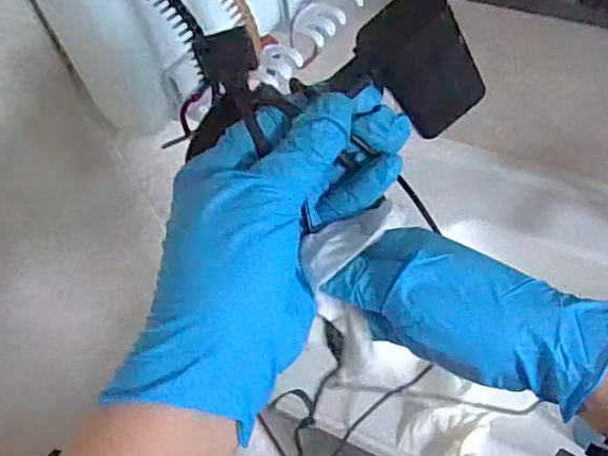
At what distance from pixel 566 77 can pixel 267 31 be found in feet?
1.42

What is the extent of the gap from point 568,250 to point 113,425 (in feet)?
2.47

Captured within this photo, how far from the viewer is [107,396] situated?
0.752 feet

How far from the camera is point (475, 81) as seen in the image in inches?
11.36

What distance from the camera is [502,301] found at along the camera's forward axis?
0.795ft

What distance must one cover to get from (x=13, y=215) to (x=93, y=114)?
103mm

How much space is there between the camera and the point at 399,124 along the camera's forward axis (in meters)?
0.28

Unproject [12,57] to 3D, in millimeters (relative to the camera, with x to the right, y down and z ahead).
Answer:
(-197, -114, 496)

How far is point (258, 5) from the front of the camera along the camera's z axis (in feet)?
1.88

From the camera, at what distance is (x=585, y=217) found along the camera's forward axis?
0.84 metres

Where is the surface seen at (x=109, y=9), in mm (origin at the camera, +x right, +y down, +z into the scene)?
(-123, -142, 468)

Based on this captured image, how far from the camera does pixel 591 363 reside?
0.757 feet

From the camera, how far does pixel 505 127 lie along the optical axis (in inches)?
34.73

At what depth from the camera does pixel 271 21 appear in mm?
586

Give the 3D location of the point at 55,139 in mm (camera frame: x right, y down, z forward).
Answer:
(-186, -63, 535)
